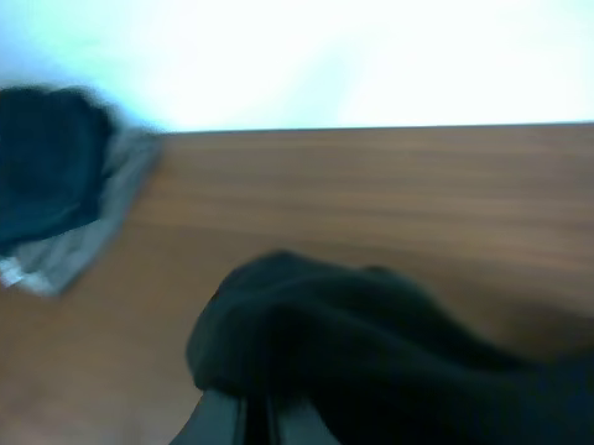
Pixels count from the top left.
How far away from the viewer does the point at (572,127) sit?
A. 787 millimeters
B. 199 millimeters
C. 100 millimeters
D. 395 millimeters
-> D
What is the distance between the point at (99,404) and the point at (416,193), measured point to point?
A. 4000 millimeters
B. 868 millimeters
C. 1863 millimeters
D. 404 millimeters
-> D
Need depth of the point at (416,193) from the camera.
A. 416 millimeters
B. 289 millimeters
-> A
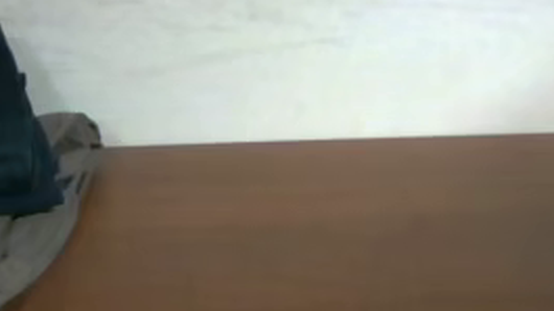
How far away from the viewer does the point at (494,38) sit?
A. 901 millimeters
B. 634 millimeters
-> B
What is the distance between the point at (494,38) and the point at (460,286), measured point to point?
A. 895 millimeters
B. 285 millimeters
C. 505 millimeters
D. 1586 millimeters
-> B
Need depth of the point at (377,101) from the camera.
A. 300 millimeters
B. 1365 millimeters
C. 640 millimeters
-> C
